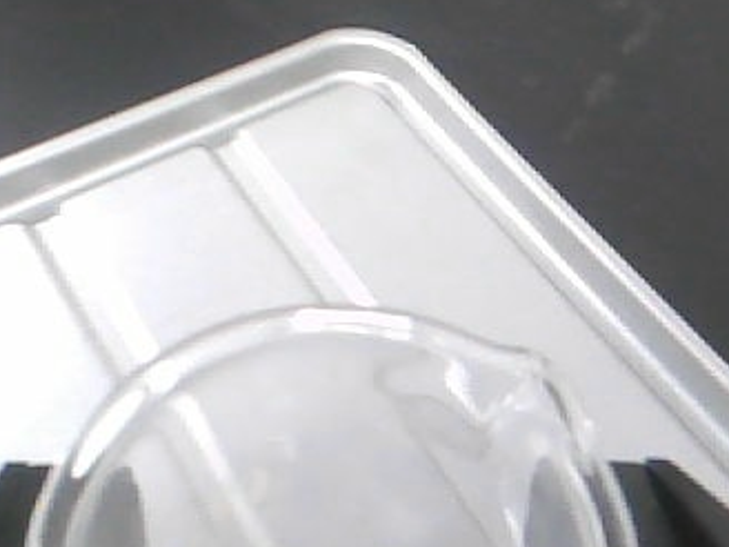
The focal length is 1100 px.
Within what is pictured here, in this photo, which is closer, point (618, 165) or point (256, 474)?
point (256, 474)

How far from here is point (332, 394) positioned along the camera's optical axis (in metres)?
0.122

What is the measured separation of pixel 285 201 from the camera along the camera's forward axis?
0.239 m

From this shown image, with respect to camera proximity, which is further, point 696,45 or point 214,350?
point 696,45

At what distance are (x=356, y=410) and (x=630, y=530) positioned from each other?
3.4 cm

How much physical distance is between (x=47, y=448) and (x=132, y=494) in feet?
0.316

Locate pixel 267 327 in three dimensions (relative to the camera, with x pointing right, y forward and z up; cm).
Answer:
(-1.1, 12.2, -0.6)

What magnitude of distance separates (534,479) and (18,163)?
15.6 cm

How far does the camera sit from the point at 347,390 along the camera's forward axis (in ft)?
0.398

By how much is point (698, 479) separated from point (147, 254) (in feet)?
0.385

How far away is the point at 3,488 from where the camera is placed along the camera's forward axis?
0.349 ft

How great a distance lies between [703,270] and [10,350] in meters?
0.145

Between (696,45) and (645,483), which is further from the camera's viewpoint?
(696,45)

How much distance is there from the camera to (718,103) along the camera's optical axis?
27.2 cm

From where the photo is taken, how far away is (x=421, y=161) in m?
0.247

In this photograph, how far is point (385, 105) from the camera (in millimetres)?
256

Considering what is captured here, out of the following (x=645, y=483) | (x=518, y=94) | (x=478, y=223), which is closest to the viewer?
(x=645, y=483)

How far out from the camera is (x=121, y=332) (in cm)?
21.6

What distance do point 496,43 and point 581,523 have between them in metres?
0.195

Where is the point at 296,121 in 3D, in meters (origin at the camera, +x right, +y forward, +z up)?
(-0.016, 0.253, 0.035)

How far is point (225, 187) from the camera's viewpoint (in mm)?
240

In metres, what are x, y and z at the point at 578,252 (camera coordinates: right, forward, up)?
(0.045, 0.232, 0.004)

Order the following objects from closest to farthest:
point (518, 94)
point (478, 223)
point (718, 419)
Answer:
point (718, 419) → point (478, 223) → point (518, 94)
